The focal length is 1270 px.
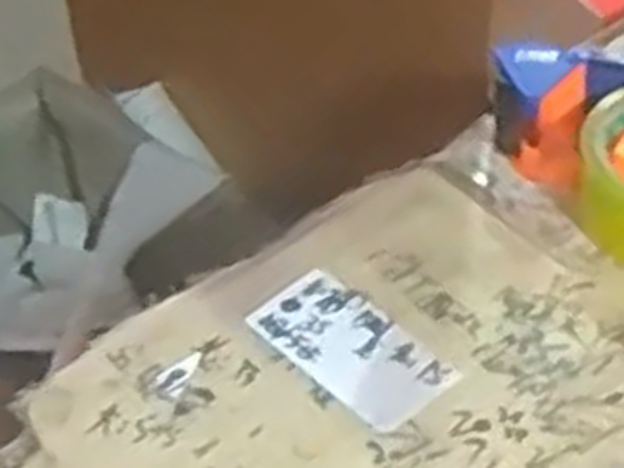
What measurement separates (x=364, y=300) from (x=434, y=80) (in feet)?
1.368

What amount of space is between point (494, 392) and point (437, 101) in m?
0.467

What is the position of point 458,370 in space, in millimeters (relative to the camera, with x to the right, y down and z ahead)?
(68, 63, 586)

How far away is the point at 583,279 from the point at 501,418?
100 millimetres

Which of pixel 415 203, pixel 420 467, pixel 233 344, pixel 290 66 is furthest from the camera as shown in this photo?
pixel 290 66

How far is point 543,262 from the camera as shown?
2.082ft

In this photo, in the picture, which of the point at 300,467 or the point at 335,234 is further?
the point at 335,234

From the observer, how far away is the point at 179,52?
113.5cm

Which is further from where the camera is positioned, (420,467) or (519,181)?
(519,181)

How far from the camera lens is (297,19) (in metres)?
1.048

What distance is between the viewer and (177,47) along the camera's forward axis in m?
1.134

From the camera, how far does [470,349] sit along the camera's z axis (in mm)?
595

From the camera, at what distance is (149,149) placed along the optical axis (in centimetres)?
106.7

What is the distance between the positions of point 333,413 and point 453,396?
5.5 cm

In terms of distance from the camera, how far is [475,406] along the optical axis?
57.0cm

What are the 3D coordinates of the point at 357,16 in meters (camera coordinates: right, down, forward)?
(0.037, -0.172, 1.016)

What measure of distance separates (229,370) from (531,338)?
0.143 meters

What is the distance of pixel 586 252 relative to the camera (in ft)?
2.099

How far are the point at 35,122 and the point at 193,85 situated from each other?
5.66 inches

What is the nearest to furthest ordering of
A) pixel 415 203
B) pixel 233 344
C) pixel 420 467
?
pixel 420 467 < pixel 233 344 < pixel 415 203

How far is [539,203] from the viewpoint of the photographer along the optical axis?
671mm

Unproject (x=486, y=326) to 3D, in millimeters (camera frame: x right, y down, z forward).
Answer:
(83, 44, 603)
